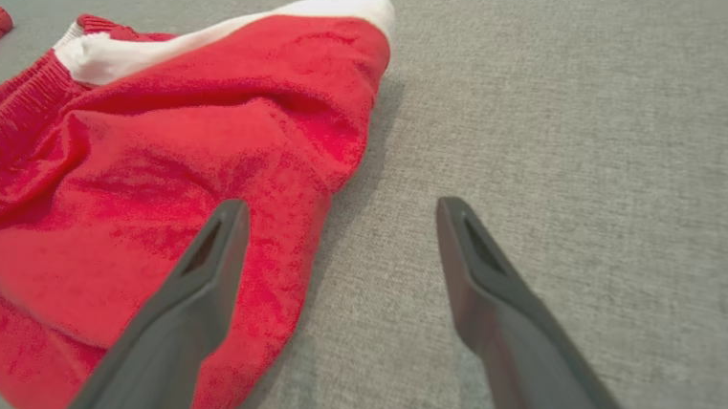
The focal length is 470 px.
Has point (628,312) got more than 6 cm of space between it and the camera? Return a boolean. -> True
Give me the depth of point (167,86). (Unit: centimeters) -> Roughly 16.2 cm from the viewpoint.
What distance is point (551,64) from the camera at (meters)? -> 0.210 m from the camera.
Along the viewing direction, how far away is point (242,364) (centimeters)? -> It's roughly 12.7 cm from the lens.
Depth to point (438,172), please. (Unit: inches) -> Depth: 7.0 in.
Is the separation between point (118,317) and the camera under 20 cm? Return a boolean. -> True
